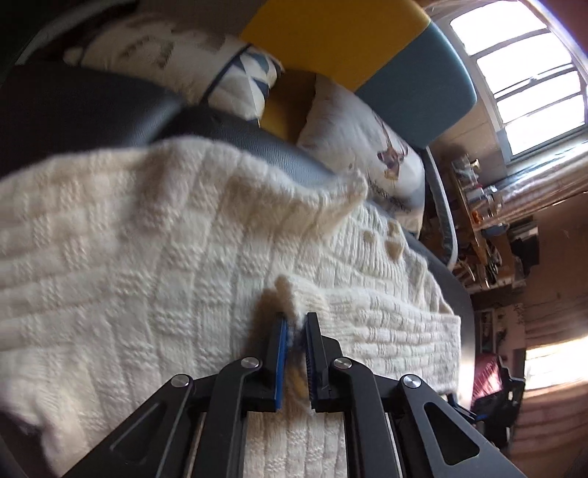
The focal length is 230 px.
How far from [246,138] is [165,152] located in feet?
0.251

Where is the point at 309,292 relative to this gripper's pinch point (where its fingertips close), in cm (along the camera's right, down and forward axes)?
(1.1, -1.0, 1.8)

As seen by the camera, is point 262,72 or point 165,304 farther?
point 262,72

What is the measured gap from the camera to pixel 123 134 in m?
0.104

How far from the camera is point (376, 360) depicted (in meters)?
0.164

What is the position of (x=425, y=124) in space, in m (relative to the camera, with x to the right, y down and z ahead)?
(0.467, -0.467, 0.605)

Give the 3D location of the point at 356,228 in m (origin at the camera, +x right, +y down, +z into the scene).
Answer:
(0.058, -0.025, 0.205)

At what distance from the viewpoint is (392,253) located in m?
0.232

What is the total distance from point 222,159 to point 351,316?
141 millimetres

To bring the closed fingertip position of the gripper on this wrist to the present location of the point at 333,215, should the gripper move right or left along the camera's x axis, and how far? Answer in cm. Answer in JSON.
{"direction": "right", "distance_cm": 2.9}

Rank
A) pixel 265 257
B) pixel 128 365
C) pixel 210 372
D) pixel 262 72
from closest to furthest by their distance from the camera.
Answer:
pixel 128 365, pixel 210 372, pixel 265 257, pixel 262 72

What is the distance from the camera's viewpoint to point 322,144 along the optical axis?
0.463 m

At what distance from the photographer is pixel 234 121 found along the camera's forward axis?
16.4cm

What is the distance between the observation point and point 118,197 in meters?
0.095

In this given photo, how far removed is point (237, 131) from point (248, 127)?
0.047 ft

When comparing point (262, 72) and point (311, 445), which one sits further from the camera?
point (262, 72)

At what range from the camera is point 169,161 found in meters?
0.109

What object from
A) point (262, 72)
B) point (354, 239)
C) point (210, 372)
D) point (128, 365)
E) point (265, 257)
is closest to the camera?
point (128, 365)

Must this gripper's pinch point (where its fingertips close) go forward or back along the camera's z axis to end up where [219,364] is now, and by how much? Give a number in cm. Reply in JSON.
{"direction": "back", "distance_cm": 2.4}

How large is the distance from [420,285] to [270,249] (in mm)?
214

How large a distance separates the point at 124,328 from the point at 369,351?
0.553 ft

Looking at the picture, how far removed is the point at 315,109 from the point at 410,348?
54.3 cm

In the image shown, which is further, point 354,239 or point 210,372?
point 354,239

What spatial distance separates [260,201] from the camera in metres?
0.135

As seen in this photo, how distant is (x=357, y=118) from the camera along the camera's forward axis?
483mm

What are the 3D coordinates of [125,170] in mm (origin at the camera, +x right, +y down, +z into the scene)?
(-100, -51, 100)

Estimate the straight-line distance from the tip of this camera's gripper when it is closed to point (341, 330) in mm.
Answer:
46
